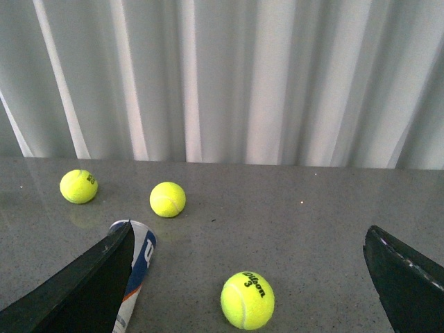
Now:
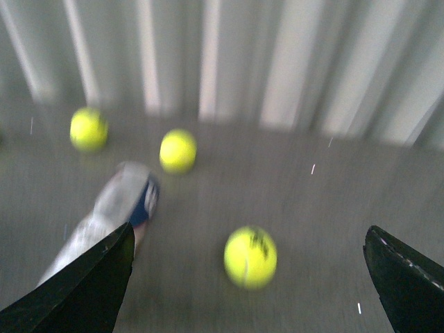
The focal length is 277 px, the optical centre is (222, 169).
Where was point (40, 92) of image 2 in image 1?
[30, 154]
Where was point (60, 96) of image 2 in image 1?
[49, 156]
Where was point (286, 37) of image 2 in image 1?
[260, 83]
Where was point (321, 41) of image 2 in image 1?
[292, 83]
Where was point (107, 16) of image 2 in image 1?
[93, 79]
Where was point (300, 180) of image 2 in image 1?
[291, 214]
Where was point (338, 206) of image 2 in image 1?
[331, 236]
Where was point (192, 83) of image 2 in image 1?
[177, 132]
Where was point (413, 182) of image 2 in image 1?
[400, 204]
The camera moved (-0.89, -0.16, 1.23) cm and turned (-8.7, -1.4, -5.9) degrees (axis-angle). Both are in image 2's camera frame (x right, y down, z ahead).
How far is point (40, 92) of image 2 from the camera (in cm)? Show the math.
In image 1: (30, 154)
Lens distortion: small
Without the rotation = (30, 154) rotated by (8.7, 1.4, 5.9) degrees = (40, 92)
Parallax in x = 40 − 40 = 0 px, too small to triangulate
Depth ≈ 70.7 cm
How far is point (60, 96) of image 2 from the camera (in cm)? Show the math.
In image 1: (49, 156)
Lens distortion: small
Without the rotation = (49, 156) rotated by (8.7, 1.4, 5.9) degrees = (59, 96)
Parallax in x = 59 − 60 = -1 px, too small to triangulate
Depth ≈ 73.0 cm
